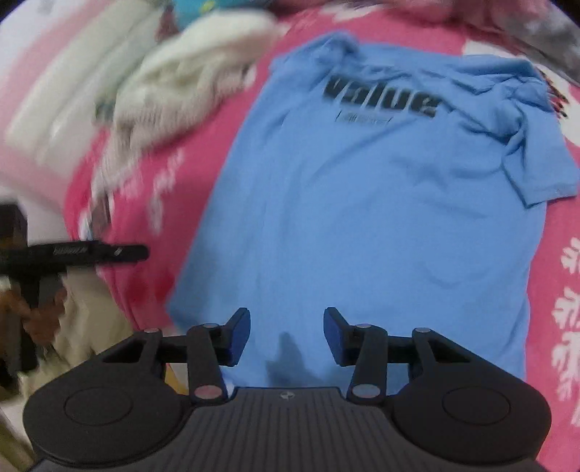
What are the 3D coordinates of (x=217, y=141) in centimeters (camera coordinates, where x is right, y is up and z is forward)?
(-12.3, 18.9, 44.1)

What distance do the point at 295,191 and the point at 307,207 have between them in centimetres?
2.9

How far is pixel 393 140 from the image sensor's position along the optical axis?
11.20 inches

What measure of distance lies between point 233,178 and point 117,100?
1.409ft

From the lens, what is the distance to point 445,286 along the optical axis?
0.691 ft

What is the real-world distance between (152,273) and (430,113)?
0.453m

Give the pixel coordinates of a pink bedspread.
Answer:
[558,232]

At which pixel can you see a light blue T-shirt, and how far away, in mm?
(362, 203), 273 mm

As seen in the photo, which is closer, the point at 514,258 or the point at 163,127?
the point at 514,258

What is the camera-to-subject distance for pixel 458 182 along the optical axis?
9.02 inches

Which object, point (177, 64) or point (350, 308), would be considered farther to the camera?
point (177, 64)

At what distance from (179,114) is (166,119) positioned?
33 mm

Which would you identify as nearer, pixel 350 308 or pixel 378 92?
pixel 350 308

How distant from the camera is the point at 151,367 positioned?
6.6 cm

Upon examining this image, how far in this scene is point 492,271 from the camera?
0.638 feet

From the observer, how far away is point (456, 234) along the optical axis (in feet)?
0.718

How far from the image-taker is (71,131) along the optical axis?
0.737 meters

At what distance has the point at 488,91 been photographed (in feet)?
0.794

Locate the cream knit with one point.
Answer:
[189, 69]

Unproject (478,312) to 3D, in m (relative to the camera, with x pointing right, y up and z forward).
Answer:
(0.161, -0.052, 0.189)
